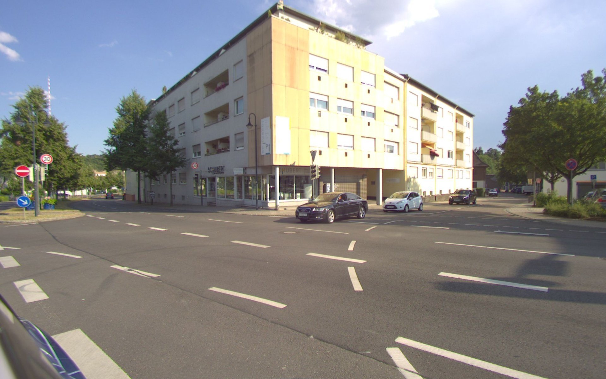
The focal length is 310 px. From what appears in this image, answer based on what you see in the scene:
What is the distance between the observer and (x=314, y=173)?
71.8ft

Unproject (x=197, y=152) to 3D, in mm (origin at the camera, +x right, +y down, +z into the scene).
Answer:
(-10653, -3667, 33207)

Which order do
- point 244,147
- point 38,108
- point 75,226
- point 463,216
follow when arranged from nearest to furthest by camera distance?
point 75,226 → point 463,216 → point 244,147 → point 38,108

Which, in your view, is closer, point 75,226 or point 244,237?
point 244,237

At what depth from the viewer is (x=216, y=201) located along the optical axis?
29.1m

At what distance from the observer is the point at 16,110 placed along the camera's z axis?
3153cm

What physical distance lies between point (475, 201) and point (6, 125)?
4742cm

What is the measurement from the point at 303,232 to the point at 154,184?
4048cm

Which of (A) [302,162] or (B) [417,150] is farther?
(B) [417,150]

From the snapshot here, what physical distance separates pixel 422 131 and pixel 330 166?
16.8 m

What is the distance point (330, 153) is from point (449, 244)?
16.8 meters

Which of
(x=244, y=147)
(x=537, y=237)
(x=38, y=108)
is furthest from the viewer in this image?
(x=38, y=108)

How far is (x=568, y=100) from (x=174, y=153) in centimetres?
3290

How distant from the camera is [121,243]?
9.22 m

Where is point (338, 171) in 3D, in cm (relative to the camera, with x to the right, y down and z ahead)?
(355, -149, 2809)

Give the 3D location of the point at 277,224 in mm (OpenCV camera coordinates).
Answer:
(-921, 1572, 14003)

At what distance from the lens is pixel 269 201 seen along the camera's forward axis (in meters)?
23.5

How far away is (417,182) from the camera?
35756 mm

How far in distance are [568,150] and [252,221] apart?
1720 cm

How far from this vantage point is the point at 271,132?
2143cm

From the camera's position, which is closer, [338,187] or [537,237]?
[537,237]

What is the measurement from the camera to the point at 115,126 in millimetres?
40563

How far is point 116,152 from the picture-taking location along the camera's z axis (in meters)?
40.8
